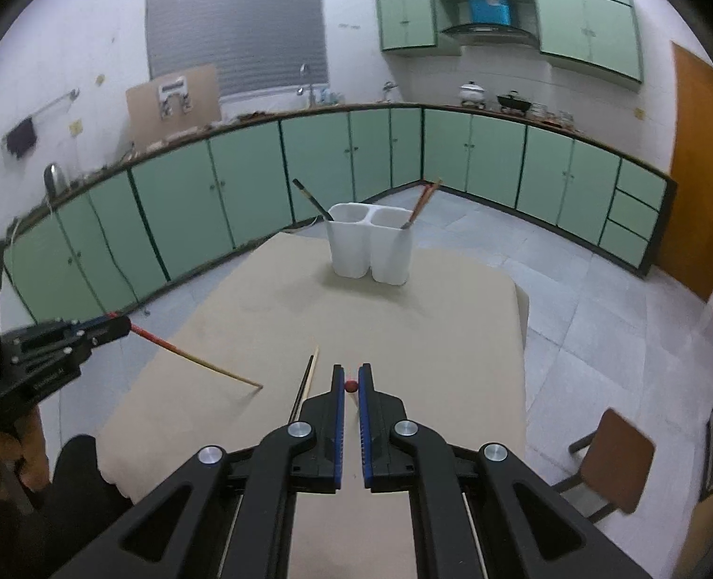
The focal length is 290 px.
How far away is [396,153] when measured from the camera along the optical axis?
2178 mm

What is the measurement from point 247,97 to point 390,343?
211.3 cm

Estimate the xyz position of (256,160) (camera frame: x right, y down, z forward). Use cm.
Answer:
(-56.6, -74.2, 146.8)

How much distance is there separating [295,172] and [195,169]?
0.633 m

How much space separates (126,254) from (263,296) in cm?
122.0

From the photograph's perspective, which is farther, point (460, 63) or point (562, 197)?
point (460, 63)

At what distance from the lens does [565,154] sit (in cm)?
145.4

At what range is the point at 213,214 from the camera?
4.737ft

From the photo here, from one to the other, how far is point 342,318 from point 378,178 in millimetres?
1941

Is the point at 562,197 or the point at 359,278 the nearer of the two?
the point at 359,278

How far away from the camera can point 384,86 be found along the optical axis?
238.0cm

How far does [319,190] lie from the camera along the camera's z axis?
6.061 ft

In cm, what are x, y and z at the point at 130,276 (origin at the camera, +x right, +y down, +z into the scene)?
(-121.4, -8.3, 120.8)

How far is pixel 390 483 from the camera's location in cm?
6.1

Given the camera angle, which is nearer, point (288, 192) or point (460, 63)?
point (288, 192)

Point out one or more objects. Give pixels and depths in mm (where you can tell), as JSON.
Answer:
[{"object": "brown chair", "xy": [614, 454]}, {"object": "black chopstick", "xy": [301, 390], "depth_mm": 358}]

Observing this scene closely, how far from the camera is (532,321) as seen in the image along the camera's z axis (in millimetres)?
1130

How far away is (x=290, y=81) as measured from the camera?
180.6 centimetres
